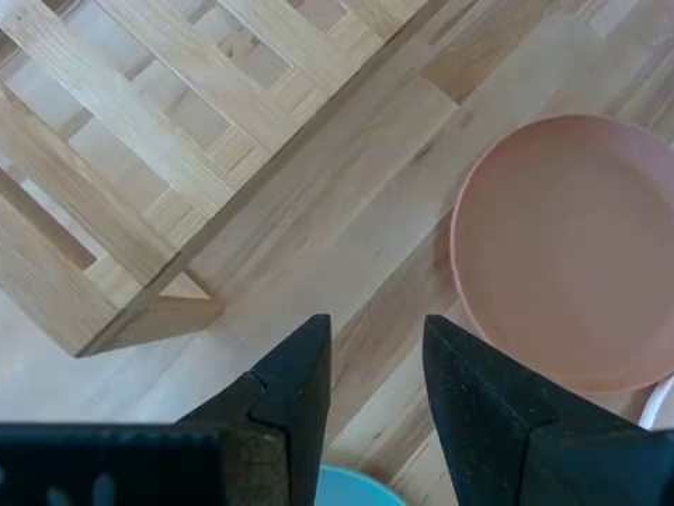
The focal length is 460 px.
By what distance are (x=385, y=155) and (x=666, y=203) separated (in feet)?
0.682

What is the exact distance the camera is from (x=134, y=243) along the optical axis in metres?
0.135

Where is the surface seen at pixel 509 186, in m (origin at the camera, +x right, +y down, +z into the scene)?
(0.122, -0.047, 0.321)

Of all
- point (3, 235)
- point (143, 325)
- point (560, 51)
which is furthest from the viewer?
point (560, 51)

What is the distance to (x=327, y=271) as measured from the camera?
30.7 centimetres

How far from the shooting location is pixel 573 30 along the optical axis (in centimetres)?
34.0

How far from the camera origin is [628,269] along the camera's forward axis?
31.7cm

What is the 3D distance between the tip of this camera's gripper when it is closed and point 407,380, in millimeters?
205

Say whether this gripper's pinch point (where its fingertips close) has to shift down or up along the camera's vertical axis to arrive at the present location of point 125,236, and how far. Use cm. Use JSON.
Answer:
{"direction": "up", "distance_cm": 2.5}

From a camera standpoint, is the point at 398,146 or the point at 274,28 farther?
the point at 398,146

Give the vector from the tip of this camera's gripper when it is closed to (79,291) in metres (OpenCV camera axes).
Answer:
(-0.087, -0.009, 0.023)

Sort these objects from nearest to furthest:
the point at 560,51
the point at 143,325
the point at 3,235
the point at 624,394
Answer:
the point at 3,235, the point at 143,325, the point at 624,394, the point at 560,51

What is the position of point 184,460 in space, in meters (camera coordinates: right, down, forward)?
(-0.012, 0.016, 0.035)

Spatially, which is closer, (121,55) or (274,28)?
(274,28)

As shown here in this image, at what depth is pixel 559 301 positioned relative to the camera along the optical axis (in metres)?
0.312

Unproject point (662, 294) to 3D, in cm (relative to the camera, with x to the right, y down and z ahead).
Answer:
(23.0, 2.9, 31.6)

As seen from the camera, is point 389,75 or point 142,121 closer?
point 142,121

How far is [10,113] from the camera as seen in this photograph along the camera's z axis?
138 mm

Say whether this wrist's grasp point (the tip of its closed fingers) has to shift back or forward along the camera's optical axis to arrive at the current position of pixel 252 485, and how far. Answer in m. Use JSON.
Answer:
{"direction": "back", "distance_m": 0.069}

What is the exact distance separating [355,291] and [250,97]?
7.25 inches

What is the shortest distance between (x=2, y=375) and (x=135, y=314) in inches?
8.36

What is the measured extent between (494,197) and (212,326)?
21.3cm

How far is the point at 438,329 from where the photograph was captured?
9.6cm

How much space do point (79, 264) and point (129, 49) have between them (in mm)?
247

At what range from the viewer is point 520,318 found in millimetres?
309

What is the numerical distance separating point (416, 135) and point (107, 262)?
24.2 centimetres

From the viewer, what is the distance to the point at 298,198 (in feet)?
1.027
